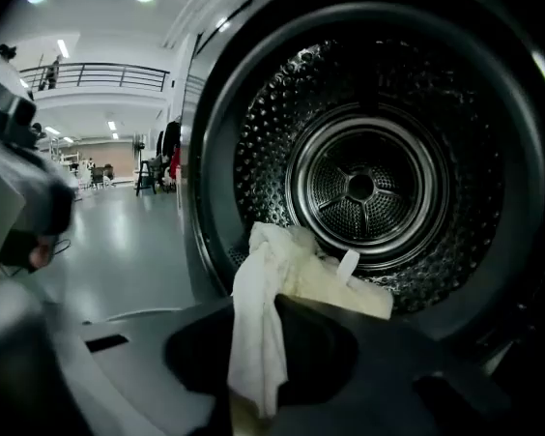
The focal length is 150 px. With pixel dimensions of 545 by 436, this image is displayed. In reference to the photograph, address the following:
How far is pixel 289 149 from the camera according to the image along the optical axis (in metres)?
0.545

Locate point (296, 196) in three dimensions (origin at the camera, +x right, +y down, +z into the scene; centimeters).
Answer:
(10.1, -9.0, 61.4)

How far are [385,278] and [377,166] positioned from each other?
0.387 m

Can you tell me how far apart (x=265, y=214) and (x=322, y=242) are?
26.4 centimetres

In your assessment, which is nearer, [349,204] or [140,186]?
[349,204]

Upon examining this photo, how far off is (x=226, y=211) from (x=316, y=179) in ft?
1.458

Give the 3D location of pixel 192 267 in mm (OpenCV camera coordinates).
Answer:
(-197, 122, 320)

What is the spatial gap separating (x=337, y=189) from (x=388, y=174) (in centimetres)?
19.3

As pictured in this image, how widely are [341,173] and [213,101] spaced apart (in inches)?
19.37

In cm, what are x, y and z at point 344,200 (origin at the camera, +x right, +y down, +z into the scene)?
(27.6, -6.8, 53.3)

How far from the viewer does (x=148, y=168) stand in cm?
236.3

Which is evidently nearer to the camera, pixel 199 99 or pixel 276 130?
pixel 199 99

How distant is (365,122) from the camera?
0.414 m

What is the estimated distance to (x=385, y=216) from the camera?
448mm

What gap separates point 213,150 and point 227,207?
106mm

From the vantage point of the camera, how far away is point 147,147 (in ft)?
10.347

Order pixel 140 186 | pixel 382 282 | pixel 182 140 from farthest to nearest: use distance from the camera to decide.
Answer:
pixel 140 186 → pixel 382 282 → pixel 182 140

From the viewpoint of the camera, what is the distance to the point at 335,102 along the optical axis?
42.1 cm

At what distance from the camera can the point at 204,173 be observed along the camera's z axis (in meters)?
0.229

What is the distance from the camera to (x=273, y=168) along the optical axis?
0.540 metres

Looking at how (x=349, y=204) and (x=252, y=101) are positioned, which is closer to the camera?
(x=252, y=101)

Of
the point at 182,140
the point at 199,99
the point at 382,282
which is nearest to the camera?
the point at 199,99

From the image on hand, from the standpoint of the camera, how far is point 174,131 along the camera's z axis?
2206 millimetres
